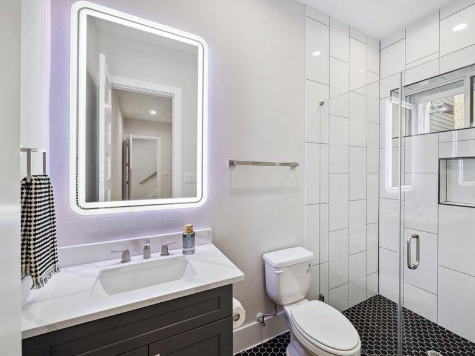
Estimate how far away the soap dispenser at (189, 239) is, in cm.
133.5
